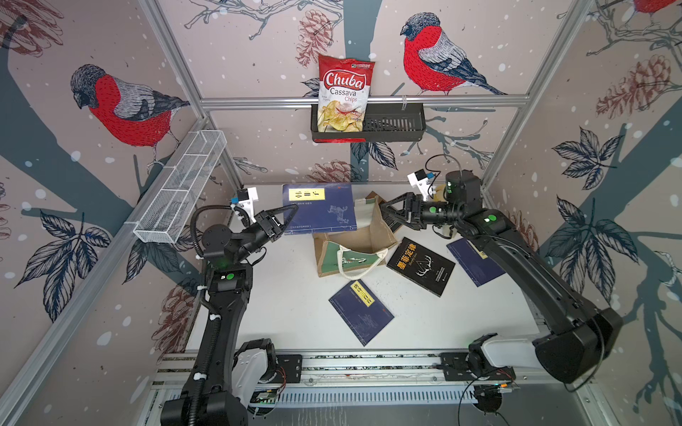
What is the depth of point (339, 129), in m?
0.89
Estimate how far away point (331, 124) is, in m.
0.89
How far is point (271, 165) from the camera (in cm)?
120.7
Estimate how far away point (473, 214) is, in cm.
54.8
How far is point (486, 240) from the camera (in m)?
0.51
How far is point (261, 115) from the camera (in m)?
1.01
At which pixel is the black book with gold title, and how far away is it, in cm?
(429, 269), 93.5 cm
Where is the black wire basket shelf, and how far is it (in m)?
(383, 122), 1.087 m
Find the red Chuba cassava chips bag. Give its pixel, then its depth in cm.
(342, 100), 86.3 cm
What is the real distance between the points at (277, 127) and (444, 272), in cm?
85.6
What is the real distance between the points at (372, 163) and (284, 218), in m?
0.67
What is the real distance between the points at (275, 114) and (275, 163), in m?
0.25
